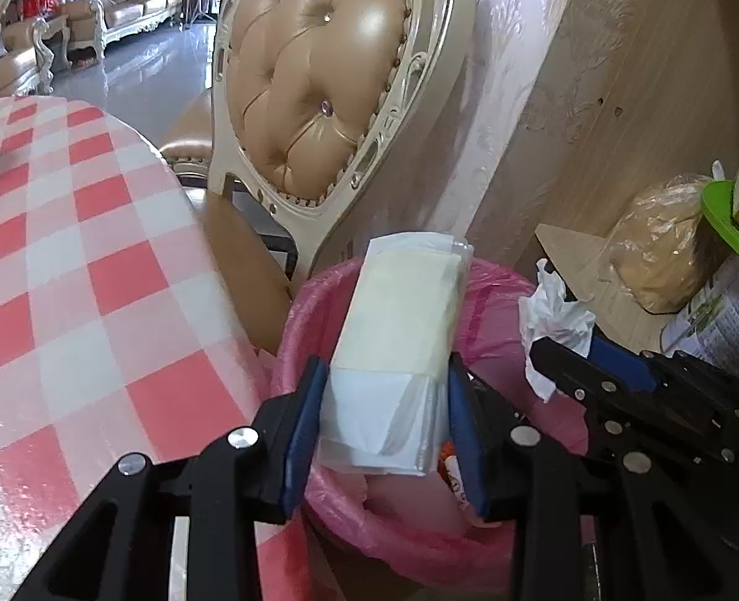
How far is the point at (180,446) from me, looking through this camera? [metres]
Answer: 0.178 metres
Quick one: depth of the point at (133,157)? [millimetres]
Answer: 330 millimetres
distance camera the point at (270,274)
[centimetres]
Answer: 65.1 centimetres
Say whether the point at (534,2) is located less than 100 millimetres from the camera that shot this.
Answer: no
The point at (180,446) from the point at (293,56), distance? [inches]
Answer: 18.2 inches
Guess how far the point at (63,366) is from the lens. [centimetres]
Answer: 18.2 centimetres
